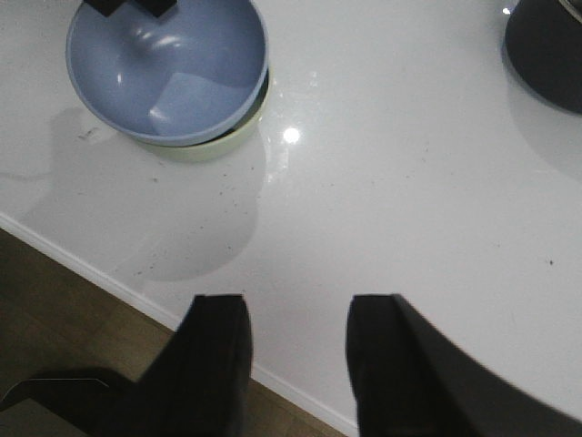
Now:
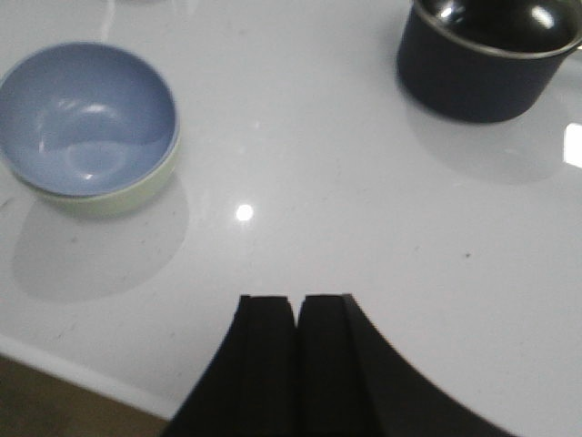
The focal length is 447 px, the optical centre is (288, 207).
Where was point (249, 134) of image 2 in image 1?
[337, 92]
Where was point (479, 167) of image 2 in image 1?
[577, 168]
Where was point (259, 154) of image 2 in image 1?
[345, 116]
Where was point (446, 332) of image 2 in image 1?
[511, 338]
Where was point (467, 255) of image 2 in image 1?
[551, 262]
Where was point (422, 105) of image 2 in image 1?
[527, 86]
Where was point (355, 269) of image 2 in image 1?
[428, 257]
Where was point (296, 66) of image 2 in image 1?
[396, 20]
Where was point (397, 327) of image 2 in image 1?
[463, 324]
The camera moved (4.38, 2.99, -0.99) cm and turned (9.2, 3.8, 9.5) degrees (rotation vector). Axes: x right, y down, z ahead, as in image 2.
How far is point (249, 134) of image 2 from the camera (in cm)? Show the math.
Match in image 1: (337, 92)
Lens distortion: small
Corrected for the turn = (337, 92) rotated by (-9.2, -3.8, -9.5) degrees = (293, 162)
Disparity in x = 293 - 249 = 44 px
Pixels from centre = 293 - 288 = 5 px
Depth = (focal length * move right - pixels from centre * move ahead) / disparity = (447 * 4.38 - 5 * (-0.99)) / 44 = (1957.86 - (-4.95)) / 44 = 1962.81 / 44 = 44.6 cm
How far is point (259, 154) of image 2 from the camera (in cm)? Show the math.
Match in image 1: (345, 116)
Lens distortion: small
Corrected for the turn = (345, 116) rotated by (-9.2, -3.8, -9.5) degrees = (305, 184)
Disparity in x = 305 - 259 = 46 px
Pixels from centre = 305 - 288 = 17 px
Depth = (focal length * move right - pixels from centre * move ahead) / disparity = (447 * 4.38 - 17 * (-0.99)) / 46 = (1957.86 - (-16.83)) / 46 = 1974.69 / 46 = 42.9 cm
